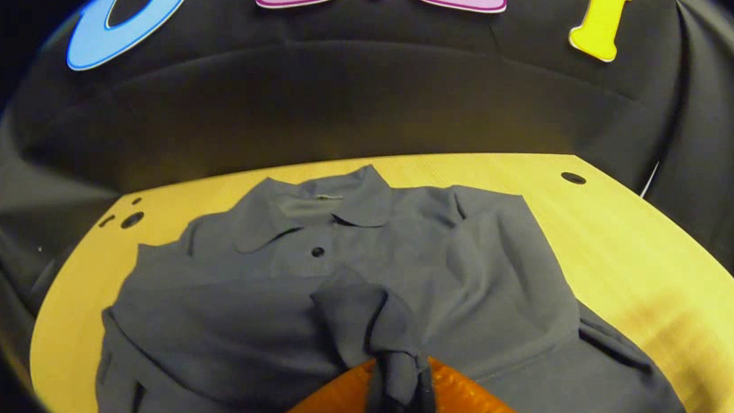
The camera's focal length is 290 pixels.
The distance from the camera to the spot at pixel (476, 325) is 7.1in.
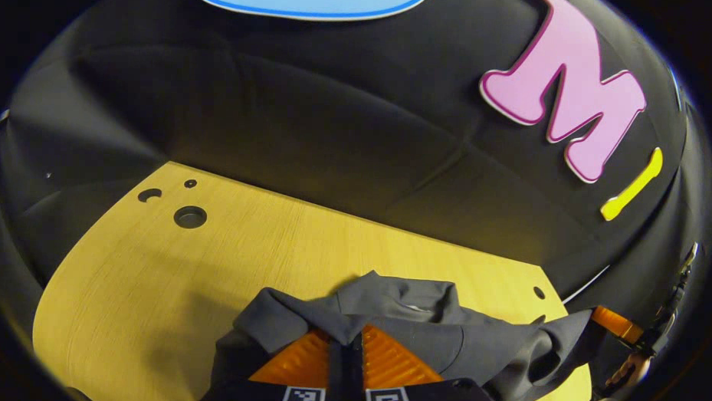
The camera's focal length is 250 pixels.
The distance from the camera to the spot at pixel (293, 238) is 14.8in.
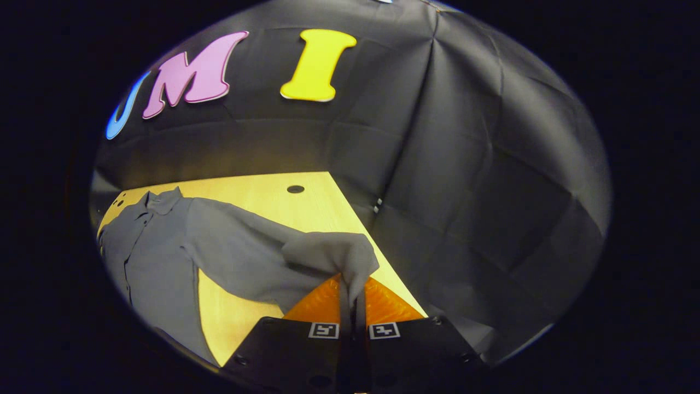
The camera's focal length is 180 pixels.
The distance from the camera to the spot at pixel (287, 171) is 23.4in.
